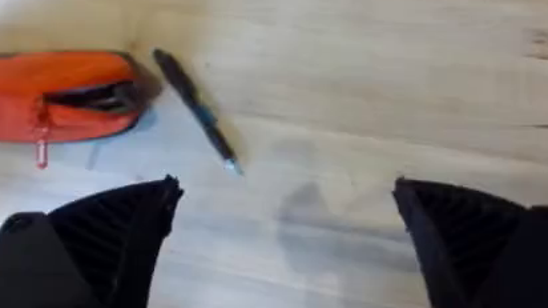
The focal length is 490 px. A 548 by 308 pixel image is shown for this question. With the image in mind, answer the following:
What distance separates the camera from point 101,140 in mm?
482

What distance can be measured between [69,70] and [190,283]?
0.219m

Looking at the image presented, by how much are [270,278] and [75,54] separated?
0.269 m

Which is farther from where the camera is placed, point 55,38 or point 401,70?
point 55,38

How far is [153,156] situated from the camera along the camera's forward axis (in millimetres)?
473

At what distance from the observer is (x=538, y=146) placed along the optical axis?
421 mm

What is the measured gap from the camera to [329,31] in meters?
0.456

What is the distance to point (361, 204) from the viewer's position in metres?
0.441

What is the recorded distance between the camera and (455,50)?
0.437 metres

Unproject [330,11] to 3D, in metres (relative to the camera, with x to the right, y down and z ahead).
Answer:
(0.053, -0.135, 0.457)

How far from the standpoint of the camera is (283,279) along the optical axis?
446mm

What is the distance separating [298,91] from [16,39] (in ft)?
0.977

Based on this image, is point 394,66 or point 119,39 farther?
point 119,39

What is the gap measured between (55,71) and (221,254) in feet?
0.709

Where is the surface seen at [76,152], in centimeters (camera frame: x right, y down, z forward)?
(-19.5, -0.1, 48.5)

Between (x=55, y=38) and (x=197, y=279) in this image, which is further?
(x=55, y=38)

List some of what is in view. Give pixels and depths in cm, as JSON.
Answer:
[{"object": "bag", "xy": [4, 94], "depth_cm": 39.8}, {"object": "black pen", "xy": [198, 112], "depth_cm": 46.3}]

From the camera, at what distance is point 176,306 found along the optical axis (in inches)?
18.12
